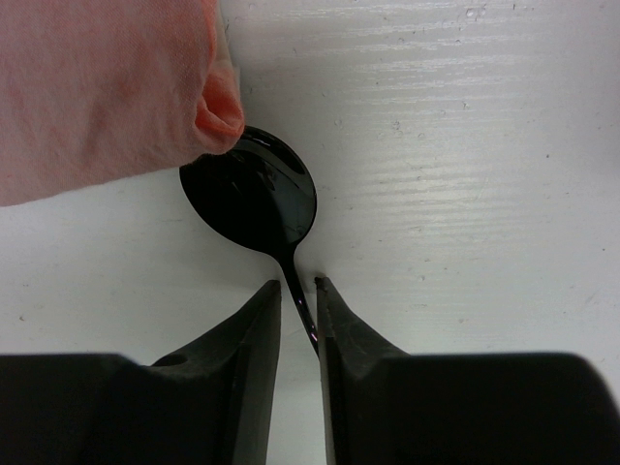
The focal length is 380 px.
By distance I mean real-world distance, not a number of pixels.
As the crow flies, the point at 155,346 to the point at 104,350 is 24 mm.
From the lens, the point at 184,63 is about 72 mm away.
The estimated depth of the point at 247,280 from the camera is 149 mm.
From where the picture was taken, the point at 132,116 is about 80 mm away.
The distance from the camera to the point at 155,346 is 169 mm.
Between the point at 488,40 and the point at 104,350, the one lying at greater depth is the point at 104,350.
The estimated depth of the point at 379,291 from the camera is 151 mm.
